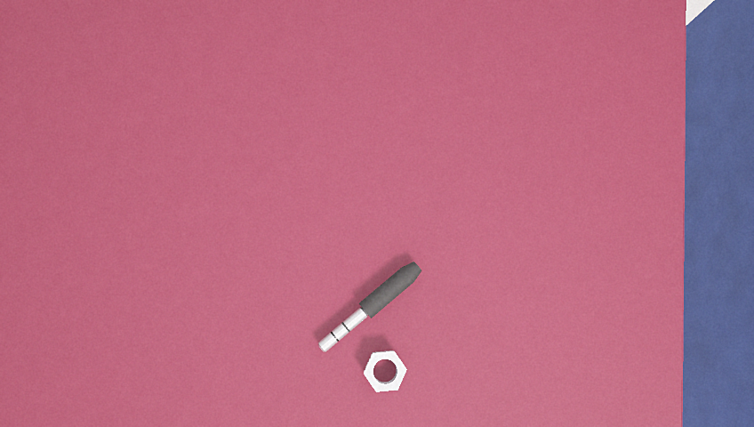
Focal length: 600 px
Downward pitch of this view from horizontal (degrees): 80 degrees
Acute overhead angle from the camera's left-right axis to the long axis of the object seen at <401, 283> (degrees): 40 degrees
